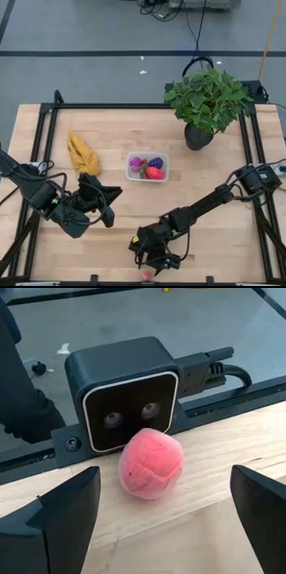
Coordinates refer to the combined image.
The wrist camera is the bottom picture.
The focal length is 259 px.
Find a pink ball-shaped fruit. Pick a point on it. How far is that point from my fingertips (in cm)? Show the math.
Where the fingertips would meet: at (164, 476), depth: about 10.9 cm
Pink ball-shaped fruit: at (152, 462), depth: about 11.3 cm
Forward = object depth - fingertip depth = 11.3 - 10.9 = 0.4 cm
Right of the fingertips: about -0.5 cm
Down from the fingertips: about -0.5 cm
Total distance = sqrt(forward^2 + right^2 + down^2) = sqrt(0.4^2 + (-0.5)^2 + (-0.5)^2) = 0.8 cm
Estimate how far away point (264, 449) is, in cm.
14.8
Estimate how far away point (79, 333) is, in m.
1.494
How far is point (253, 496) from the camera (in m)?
0.087
